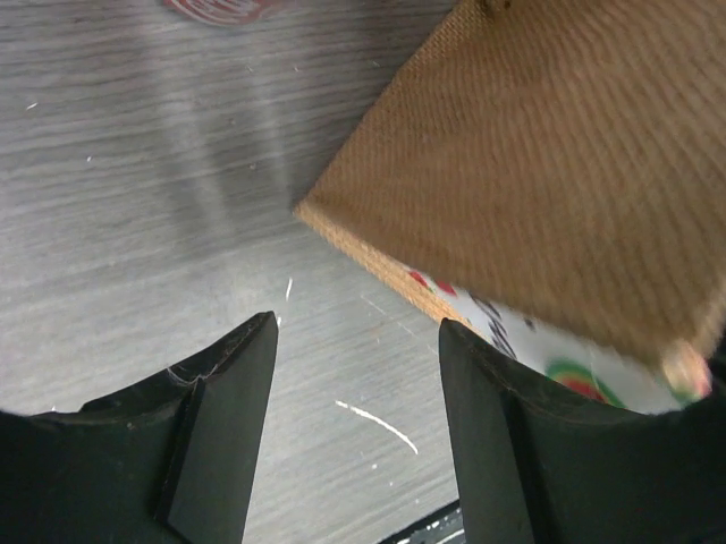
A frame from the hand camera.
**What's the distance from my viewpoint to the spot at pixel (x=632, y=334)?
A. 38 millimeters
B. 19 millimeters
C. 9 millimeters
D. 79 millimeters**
D.

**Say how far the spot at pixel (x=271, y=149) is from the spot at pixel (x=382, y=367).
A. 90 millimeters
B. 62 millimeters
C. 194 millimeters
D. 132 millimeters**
D.

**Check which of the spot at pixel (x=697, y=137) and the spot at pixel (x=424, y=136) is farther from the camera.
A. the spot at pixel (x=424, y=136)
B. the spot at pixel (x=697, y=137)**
A.

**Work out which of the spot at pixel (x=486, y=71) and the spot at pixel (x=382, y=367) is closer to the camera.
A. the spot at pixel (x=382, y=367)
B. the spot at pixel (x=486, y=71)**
B.

